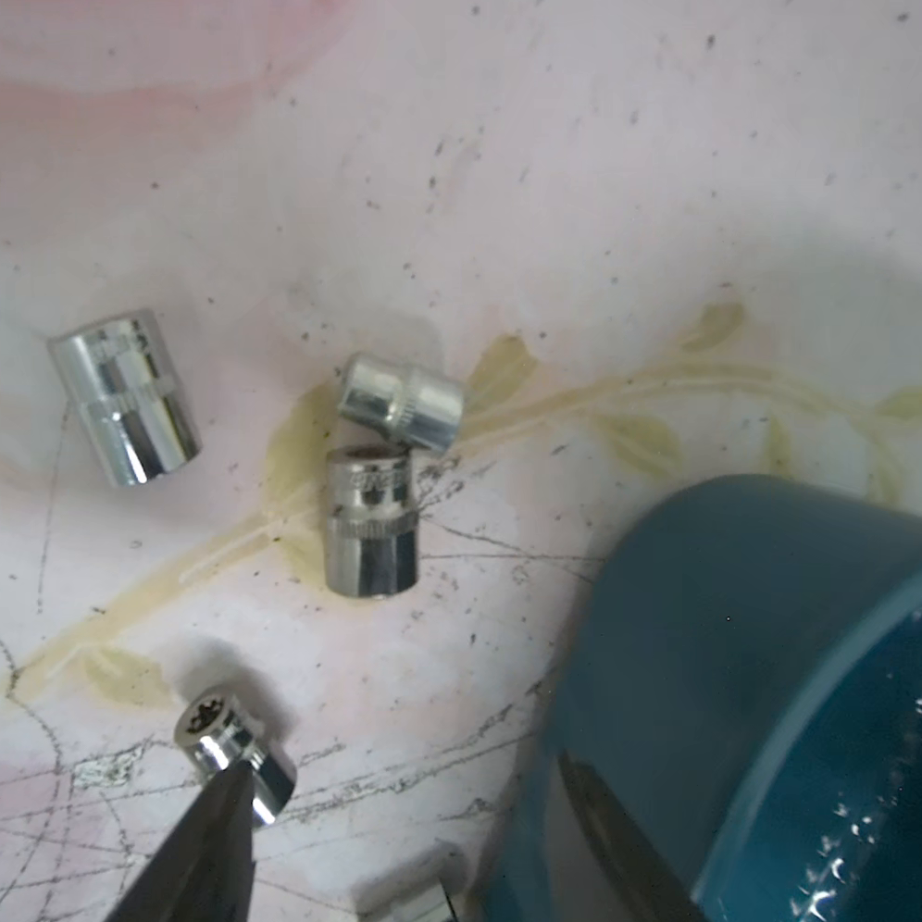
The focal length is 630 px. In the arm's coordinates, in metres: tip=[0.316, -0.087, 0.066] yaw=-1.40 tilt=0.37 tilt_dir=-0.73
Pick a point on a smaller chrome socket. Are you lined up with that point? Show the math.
Smaller chrome socket: at (221, 738)
Going straight down, the gripper lands at: (337, 629)
Error right in the picture ≈ -0.027 m
Error up in the picture ≈ -0.013 m
Picture right, in the arm's axes = (cos(yaw), sin(yaw)) = (cos(-1.40), sin(-1.40)) = (0.170, -0.985)
Picture up, in the arm's axes = (-sin(yaw), cos(yaw)) = (0.985, 0.170)
Move = error right × picture right + error up × picture up = -0.027 × (0.170, -0.985) + (-0.013) × (0.985, 0.170) = (-0.017, 0.024) m
Goal = tip + move = (0.316, -0.087) + (-0.017, 0.024) = (0.299, -0.063) m
Length of the move = √((-0.017)² + 0.024²) = 0.029 m
Lined up (within 0.02 m)? 0.029 ≥ 0.02, so no
